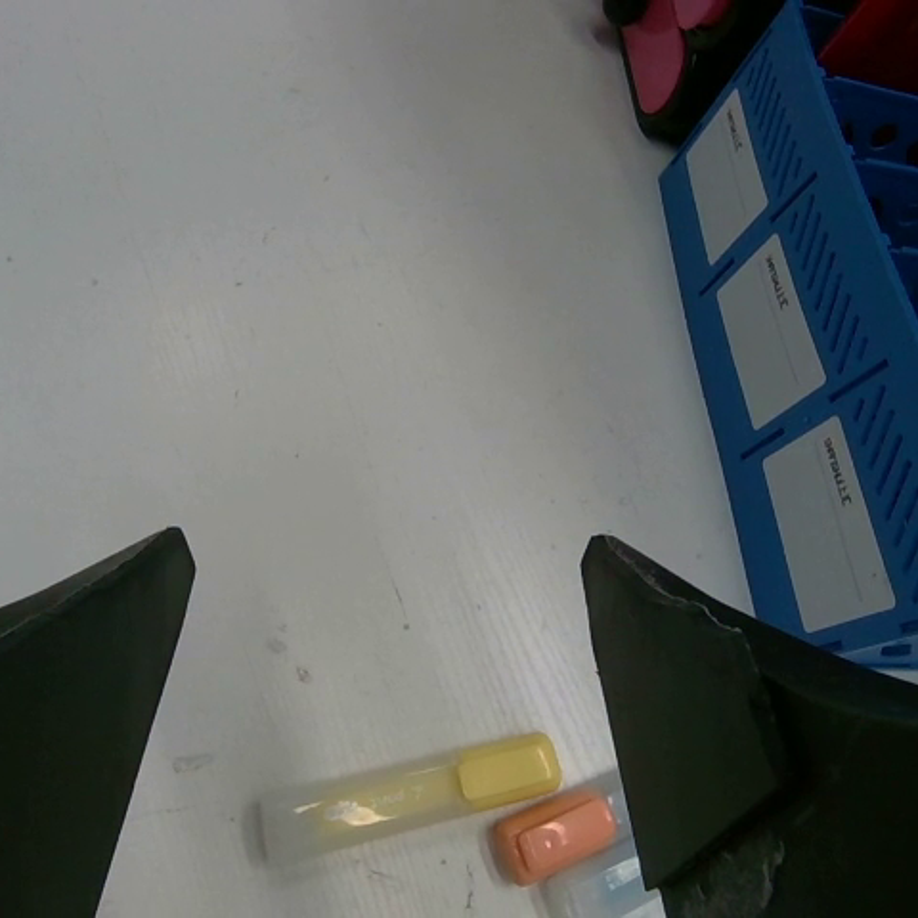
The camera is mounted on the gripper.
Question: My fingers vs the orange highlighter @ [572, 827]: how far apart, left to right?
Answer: Right 2.6 inches.

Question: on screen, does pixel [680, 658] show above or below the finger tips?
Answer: Below.

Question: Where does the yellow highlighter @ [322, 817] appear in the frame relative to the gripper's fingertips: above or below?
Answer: Below.

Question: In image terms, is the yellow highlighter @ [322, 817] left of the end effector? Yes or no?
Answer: Yes.

